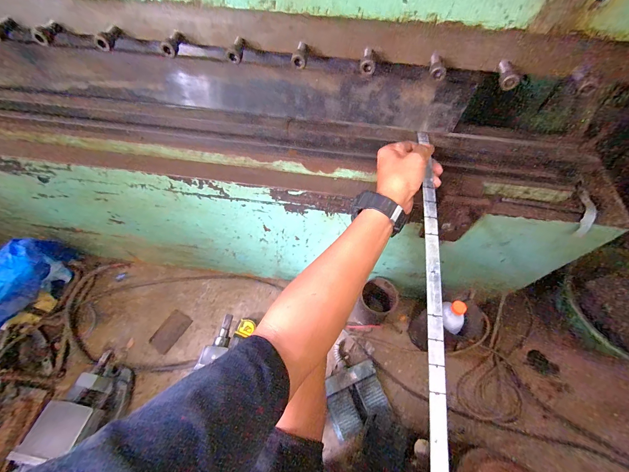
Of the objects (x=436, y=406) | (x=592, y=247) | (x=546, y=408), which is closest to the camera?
(x=436, y=406)

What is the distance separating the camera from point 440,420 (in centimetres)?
27.3

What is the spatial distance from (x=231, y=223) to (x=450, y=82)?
0.497 m

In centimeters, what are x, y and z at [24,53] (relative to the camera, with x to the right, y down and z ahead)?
(-43.0, -27.1, 41.0)

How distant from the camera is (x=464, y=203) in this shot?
19.10 inches

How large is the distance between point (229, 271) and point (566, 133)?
0.900 m

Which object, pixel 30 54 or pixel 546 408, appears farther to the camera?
pixel 546 408

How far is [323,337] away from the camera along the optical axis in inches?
13.35

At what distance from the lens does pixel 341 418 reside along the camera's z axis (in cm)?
75.6

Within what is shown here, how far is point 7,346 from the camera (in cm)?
77.6

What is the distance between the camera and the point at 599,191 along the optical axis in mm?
516

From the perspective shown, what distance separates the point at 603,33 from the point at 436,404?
1.339 feet

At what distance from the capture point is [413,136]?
0.460 metres

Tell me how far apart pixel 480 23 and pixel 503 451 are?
3.074ft

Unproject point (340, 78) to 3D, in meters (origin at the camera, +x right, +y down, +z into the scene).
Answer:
(0.036, -0.222, 0.392)

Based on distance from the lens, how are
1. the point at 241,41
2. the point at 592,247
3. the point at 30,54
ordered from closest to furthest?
the point at 241,41 → the point at 30,54 → the point at 592,247

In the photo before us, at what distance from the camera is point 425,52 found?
34.3cm

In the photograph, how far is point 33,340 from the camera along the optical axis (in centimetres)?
80.5

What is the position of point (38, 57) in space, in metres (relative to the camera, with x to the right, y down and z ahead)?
(-0.424, -0.274, 0.424)

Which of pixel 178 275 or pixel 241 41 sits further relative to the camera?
pixel 178 275

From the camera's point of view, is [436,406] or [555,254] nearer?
[436,406]

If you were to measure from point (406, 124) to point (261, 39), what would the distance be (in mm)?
243

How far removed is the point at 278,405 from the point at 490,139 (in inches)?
19.00
